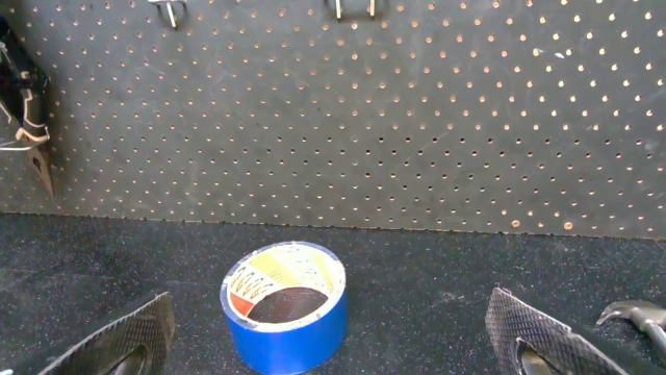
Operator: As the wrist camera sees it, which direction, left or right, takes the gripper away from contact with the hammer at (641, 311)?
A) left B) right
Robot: A)
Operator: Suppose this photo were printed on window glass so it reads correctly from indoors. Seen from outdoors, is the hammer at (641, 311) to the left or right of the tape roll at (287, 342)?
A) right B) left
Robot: B)
